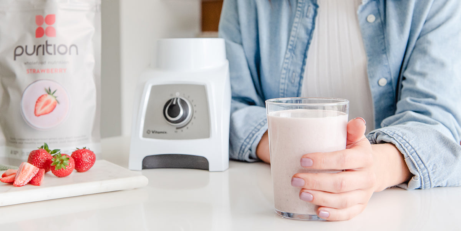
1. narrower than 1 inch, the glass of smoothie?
No
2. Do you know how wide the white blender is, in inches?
Approximately 5.6 inches
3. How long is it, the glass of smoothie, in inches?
Approximately 5.4 inches
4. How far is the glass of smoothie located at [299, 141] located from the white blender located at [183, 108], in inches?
Approximately 10.8 inches
